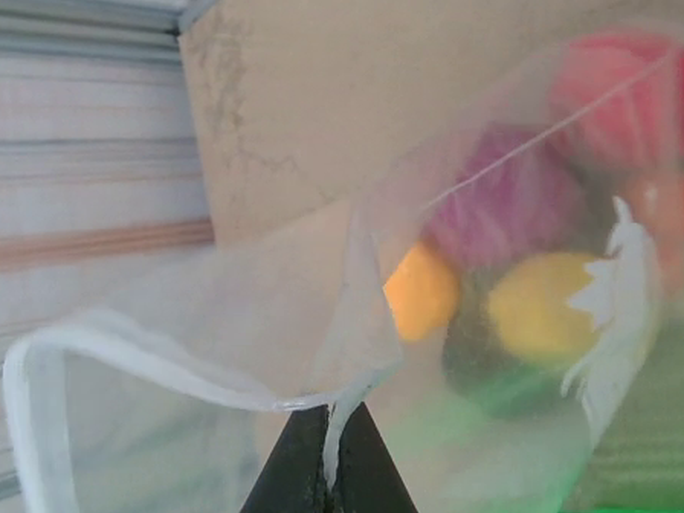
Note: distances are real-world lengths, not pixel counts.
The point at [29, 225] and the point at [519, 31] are 52 cm apart.
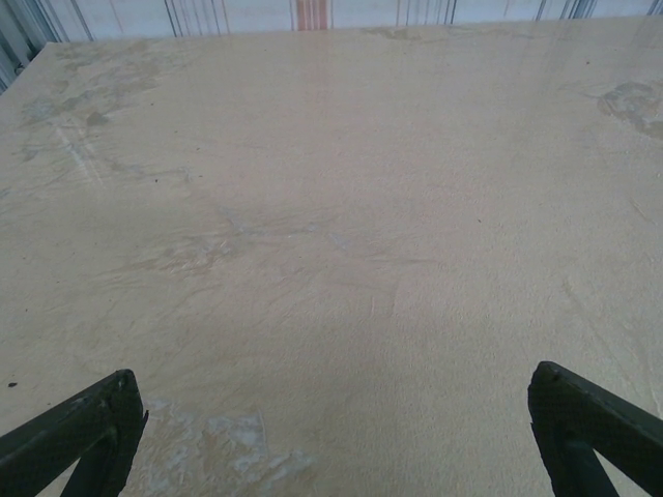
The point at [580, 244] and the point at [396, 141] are 12 cm apart.
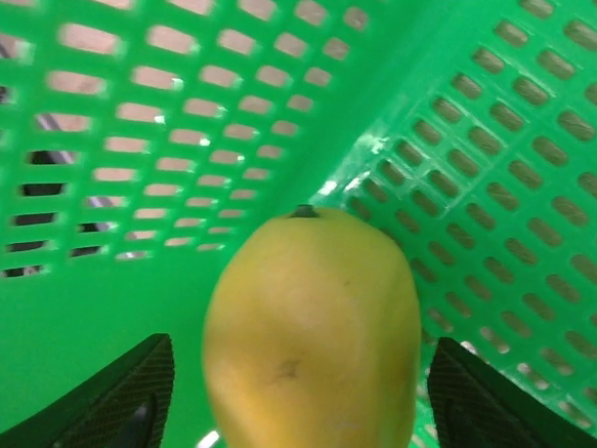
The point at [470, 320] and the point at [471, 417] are 3 cm apart.
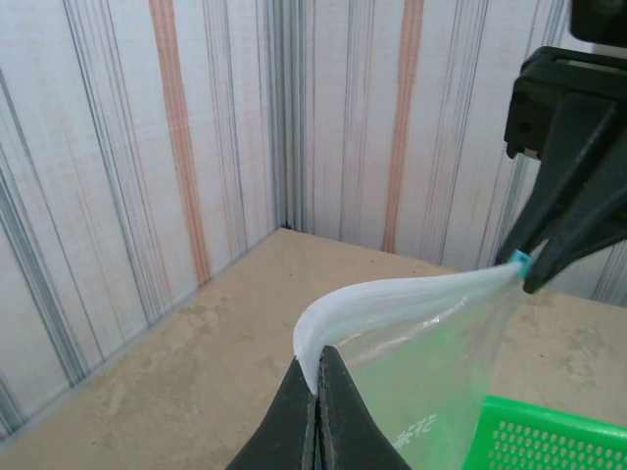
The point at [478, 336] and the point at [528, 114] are 11 cm apart.
